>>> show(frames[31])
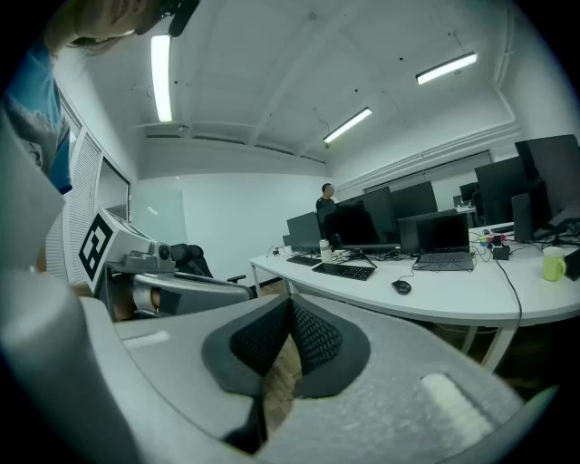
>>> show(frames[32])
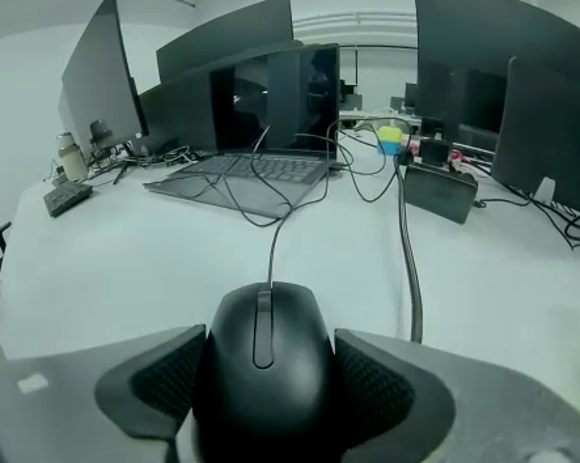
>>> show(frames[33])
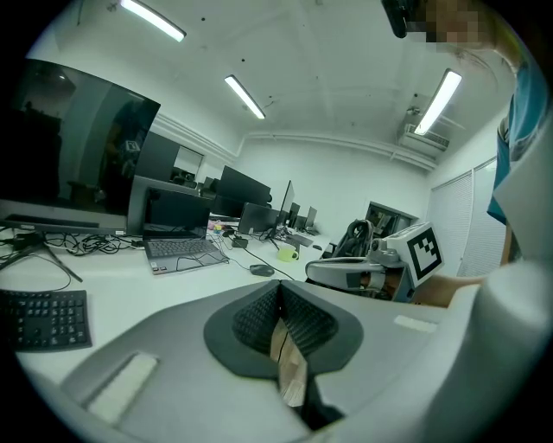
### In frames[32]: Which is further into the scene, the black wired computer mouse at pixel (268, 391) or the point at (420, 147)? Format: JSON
{"value": "point at (420, 147)"}

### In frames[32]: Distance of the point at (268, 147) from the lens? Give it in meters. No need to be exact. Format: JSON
{"value_m": 0.4}

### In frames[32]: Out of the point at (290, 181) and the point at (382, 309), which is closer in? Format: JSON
{"value": "point at (382, 309)"}

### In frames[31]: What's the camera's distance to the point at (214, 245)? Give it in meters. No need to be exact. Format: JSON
{"value_m": 2.3}

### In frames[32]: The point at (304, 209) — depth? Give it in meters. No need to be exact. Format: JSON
{"value_m": 0.2}

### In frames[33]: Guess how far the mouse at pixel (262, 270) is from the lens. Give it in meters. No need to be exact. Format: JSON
{"value_m": 0.5}

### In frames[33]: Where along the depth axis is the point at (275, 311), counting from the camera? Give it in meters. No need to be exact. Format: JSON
{"value_m": 0.1}

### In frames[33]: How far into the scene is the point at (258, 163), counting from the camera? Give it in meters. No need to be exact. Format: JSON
{"value_m": 3.3}

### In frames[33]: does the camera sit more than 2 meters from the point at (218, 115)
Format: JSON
{"value": true}

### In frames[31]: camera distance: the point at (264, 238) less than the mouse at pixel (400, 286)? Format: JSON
{"value": false}

